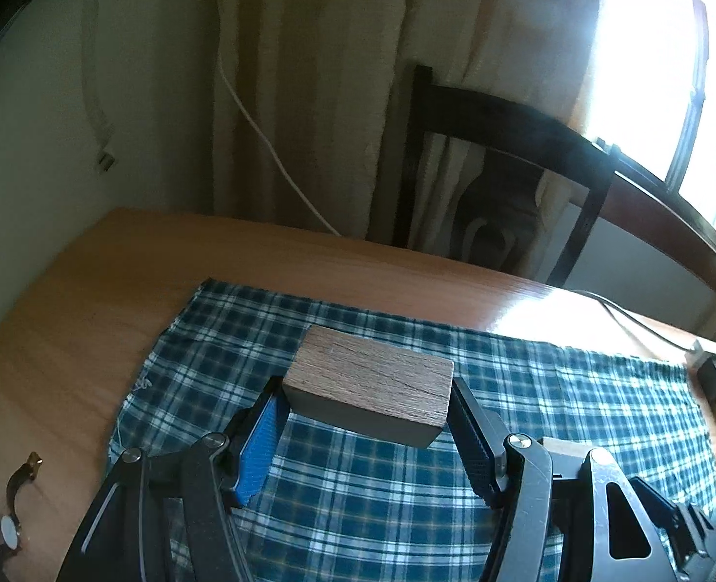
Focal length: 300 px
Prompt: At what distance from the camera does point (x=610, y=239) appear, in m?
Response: about 0.501 m

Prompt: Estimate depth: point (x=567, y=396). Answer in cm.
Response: about 20.2 cm

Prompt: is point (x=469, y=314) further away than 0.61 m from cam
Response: no

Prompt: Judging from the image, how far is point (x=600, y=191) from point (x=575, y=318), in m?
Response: about 0.309 m

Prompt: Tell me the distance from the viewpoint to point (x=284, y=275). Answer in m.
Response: about 0.277 m

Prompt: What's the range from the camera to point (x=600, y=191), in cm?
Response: about 39.9 cm

